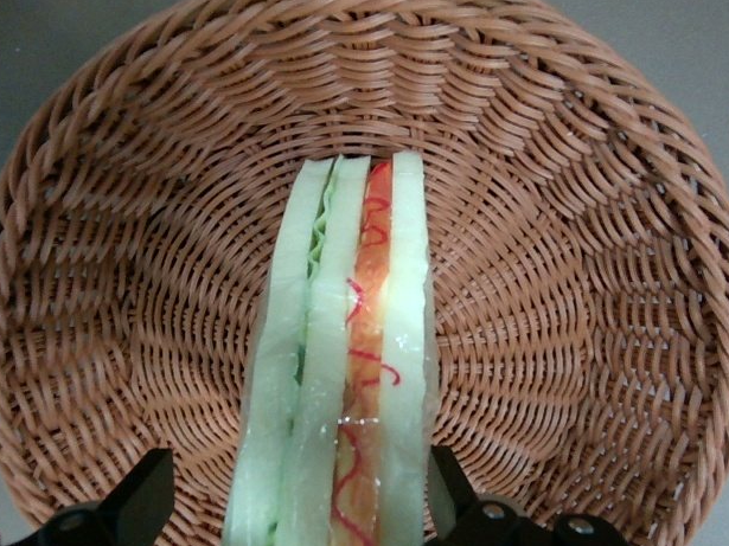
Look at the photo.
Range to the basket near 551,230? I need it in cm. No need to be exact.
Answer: Looks like 20 centimetres.
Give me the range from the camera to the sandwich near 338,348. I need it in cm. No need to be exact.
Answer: Maybe 13 centimetres.
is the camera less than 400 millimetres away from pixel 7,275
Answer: yep
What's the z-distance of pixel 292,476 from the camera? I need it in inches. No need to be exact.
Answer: Its depth is about 4 inches.
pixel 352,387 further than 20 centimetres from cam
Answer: nope
